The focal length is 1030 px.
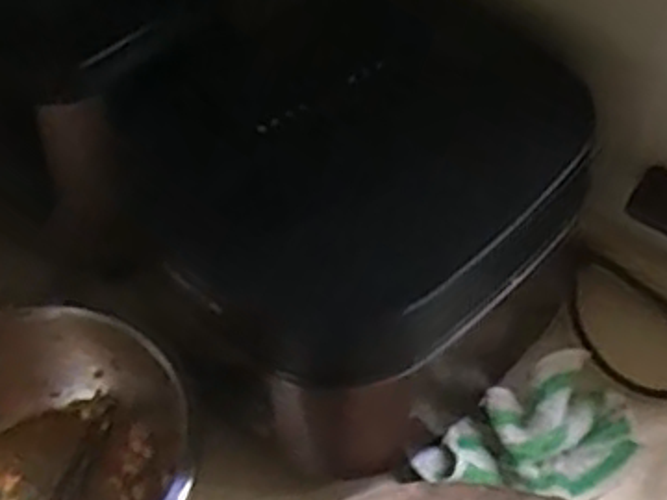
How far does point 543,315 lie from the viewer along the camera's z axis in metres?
0.727

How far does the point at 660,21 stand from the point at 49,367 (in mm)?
461

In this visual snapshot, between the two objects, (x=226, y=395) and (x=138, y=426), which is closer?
(x=226, y=395)

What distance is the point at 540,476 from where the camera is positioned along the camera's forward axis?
659 mm

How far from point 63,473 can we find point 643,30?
469 millimetres

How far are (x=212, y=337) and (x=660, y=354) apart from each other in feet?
1.087

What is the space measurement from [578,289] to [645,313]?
0.051 m

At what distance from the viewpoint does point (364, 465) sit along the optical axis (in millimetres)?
650

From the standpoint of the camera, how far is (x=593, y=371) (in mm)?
709

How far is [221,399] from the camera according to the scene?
24.64 inches

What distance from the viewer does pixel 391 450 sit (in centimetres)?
65.6

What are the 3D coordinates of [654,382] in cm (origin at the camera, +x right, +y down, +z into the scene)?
(23.0, 9.5, 73.4)

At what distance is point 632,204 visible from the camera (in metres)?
0.711

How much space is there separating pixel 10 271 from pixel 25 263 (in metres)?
0.019

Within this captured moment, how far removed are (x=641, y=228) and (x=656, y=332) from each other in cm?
8.4

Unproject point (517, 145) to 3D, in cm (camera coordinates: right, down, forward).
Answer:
(12.0, -6.8, 67.4)

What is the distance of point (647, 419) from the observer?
0.723 meters

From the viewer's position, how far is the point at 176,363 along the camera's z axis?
633mm

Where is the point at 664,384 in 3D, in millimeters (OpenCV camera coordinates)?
(236, 96, 733)

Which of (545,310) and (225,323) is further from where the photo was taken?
(545,310)
